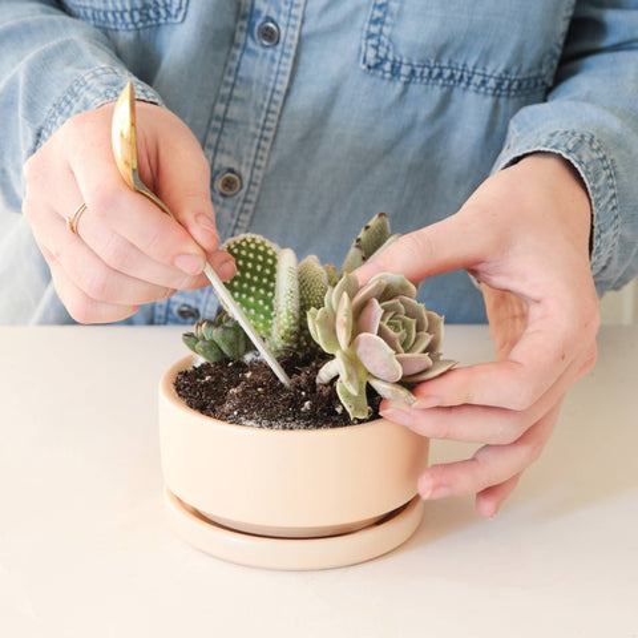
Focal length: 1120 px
Operator: Which lies at a shorter distance from the camera: the shirt cuff seen at x=589, y=174 or the ceramic saucer seen at x=293, y=546?
Robot: The ceramic saucer.
Operator: So how long's the beige planter seen at x=287, y=484?
Robot: 12.5 centimetres.
Operator: How wide is the shirt cuff seen at x=589, y=174, so I know how far to open the claw?
Robot: 9.3 centimetres.
Operator: For the log: distance between the shirt cuff seen at x=589, y=174 and the echeveria rosette seen at x=376, y=340?
Robot: 21.7 centimetres.
